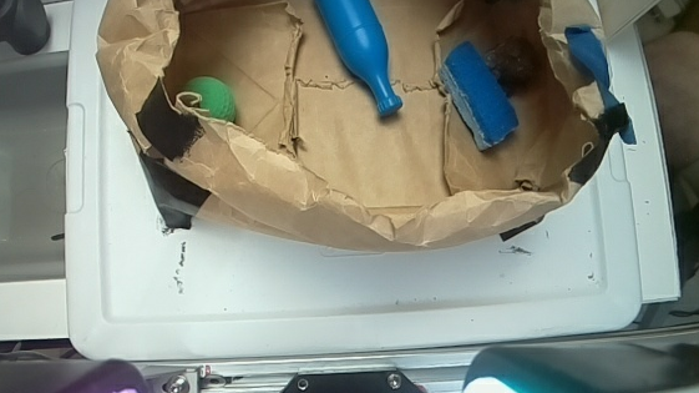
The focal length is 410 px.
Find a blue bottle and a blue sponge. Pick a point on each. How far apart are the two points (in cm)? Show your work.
Blue bottle: pixel (354, 33), depth ≈ 26.9 cm
Blue sponge: pixel (477, 92), depth ≈ 26.5 cm
Offset in the image plane ≈ 9.0 cm
Depth offset = 26.9 − 26.5 = 0.4 cm
Distance = √(offset in the image plane² + depth offset²) = √(9.0² + 0.4²) = 9.0 cm
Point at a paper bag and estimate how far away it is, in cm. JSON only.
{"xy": [292, 192], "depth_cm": 16.7}
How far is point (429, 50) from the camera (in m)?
0.292
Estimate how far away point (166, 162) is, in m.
0.189
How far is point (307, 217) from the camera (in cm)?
17.4
